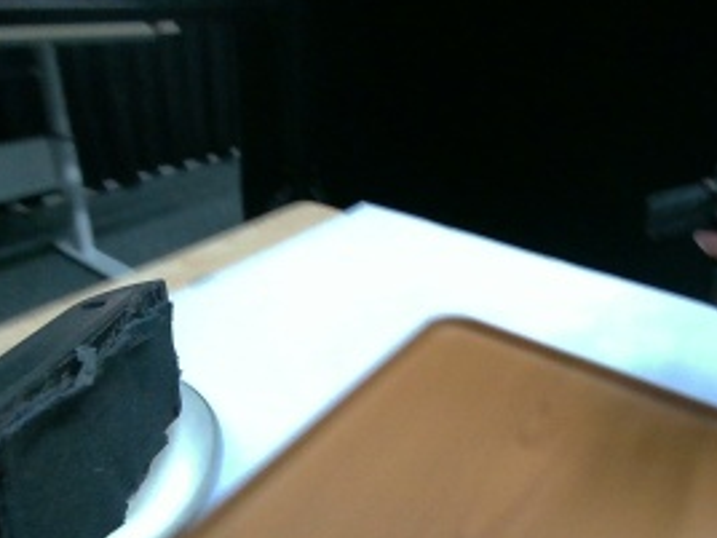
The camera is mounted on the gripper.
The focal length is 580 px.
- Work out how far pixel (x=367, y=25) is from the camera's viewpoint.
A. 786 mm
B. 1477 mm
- B
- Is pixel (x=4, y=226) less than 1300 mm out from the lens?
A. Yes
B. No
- B
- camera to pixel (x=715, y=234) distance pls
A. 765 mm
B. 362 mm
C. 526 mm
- B
